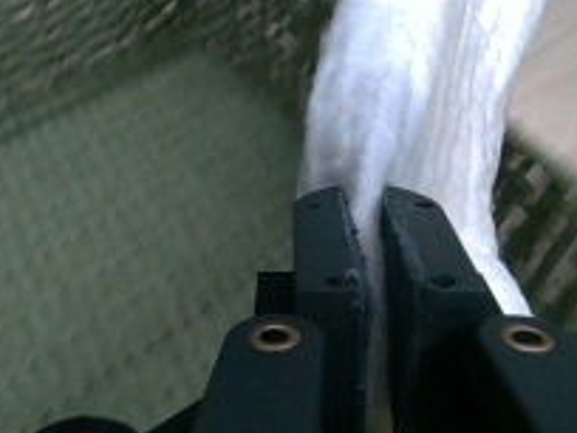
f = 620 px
Find the cloth and give the pixel.
(445, 32)
Camera distance of the surface at (38, 106) in cm? Say it as you would aloud.
thirty-eight centimetres
